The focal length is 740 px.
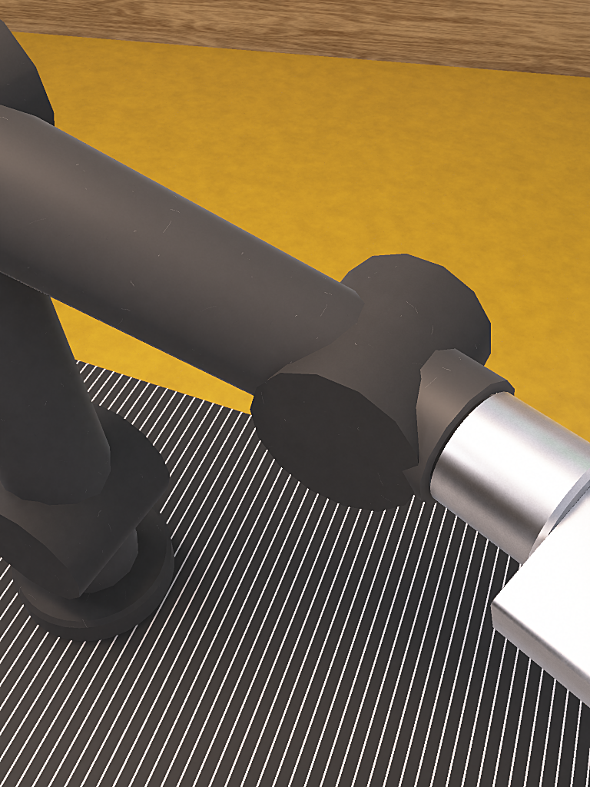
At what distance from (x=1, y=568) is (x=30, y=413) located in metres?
0.275

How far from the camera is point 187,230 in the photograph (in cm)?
37.5

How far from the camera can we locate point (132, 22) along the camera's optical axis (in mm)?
3163

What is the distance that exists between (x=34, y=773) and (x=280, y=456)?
0.340 meters

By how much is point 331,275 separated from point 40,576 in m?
1.748

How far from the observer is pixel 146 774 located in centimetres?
56.6

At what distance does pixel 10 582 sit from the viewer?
66.6 centimetres

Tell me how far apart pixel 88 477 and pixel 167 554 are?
150mm

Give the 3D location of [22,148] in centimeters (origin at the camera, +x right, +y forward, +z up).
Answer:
(-13.0, 35.3, 11.7)

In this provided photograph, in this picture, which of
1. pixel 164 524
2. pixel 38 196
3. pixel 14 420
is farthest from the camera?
pixel 164 524

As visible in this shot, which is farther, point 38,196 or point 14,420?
point 14,420

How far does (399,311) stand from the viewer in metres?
0.406

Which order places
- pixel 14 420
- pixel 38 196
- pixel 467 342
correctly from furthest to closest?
pixel 14 420
pixel 467 342
pixel 38 196

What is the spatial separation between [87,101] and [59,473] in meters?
2.717

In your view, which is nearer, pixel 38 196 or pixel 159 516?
pixel 38 196

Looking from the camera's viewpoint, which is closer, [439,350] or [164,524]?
[439,350]

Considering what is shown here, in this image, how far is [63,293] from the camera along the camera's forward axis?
14.99 inches

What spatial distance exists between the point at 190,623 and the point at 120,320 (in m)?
0.353

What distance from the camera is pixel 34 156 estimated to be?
1.162 feet

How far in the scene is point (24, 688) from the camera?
0.606 m

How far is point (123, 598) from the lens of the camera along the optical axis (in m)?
0.623

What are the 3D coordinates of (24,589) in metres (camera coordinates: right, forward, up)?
(-0.229, 0.625, -0.166)

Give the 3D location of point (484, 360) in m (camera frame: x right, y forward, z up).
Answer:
(0.115, 0.450, 0.020)
